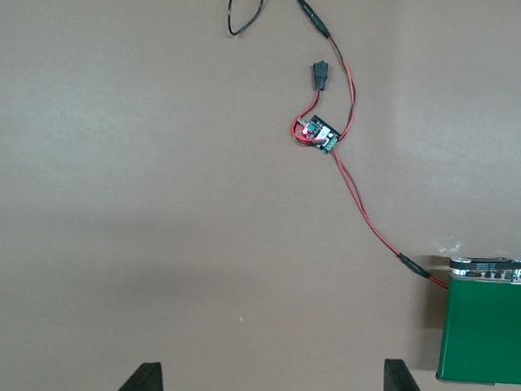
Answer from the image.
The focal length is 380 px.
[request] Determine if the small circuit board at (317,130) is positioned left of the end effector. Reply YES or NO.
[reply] NO
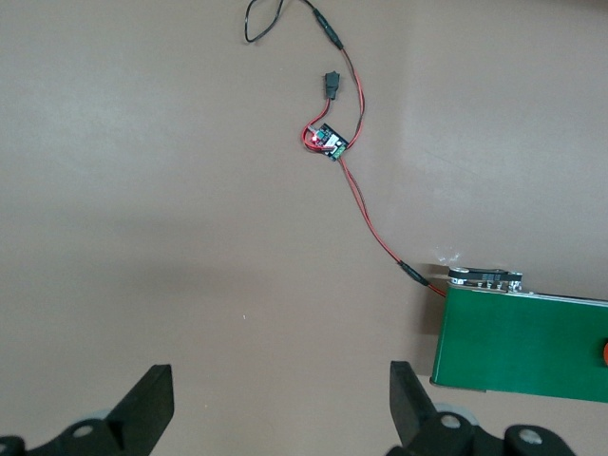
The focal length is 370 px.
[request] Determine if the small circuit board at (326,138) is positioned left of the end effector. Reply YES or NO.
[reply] NO
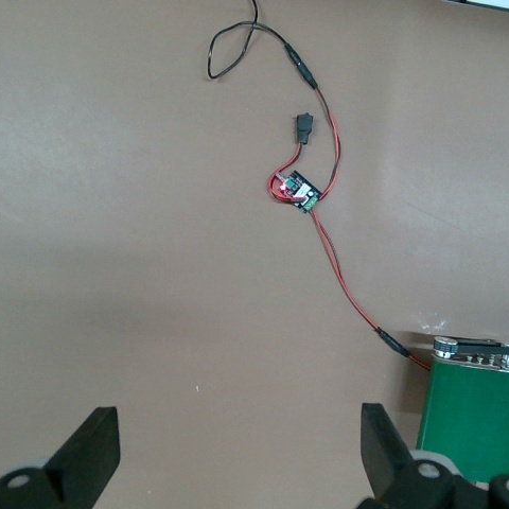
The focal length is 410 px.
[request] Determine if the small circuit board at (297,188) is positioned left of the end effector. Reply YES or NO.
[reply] NO
